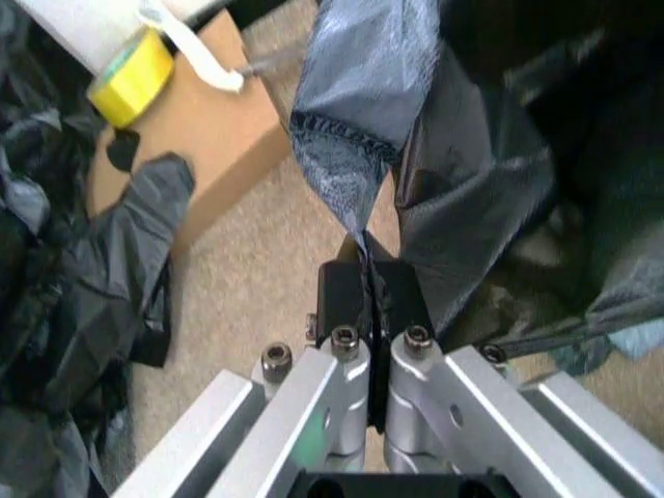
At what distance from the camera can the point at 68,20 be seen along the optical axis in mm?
479

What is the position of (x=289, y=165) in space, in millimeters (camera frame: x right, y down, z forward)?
(-55, -90, 476)

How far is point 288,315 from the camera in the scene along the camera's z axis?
17.13 inches

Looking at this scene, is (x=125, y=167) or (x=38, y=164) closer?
(x=38, y=164)

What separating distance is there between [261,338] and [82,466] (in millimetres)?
226

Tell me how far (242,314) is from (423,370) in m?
0.394

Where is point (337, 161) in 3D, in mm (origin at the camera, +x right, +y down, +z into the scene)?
(3, -25, 128)

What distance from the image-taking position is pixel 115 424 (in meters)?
0.451

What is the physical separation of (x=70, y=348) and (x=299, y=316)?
0.270 m

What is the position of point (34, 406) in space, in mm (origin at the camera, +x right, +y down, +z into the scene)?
(-323, 128, 366)

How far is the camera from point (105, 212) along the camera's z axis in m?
0.433

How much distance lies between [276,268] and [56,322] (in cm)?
26.5

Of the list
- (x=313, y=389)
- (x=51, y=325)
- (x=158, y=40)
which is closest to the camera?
(x=313, y=389)

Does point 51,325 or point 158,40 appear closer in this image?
point 51,325

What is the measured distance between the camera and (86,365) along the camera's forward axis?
1.329ft

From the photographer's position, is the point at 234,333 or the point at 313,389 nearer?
the point at 313,389

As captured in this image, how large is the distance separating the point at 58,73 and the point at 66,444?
392 millimetres

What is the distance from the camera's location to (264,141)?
0.435m

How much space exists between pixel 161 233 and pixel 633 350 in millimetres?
541

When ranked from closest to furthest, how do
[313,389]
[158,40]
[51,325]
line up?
1. [313,389]
2. [51,325]
3. [158,40]

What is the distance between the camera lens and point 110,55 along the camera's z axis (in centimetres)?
53.4

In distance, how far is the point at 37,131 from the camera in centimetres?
42.5

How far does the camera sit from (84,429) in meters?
0.412
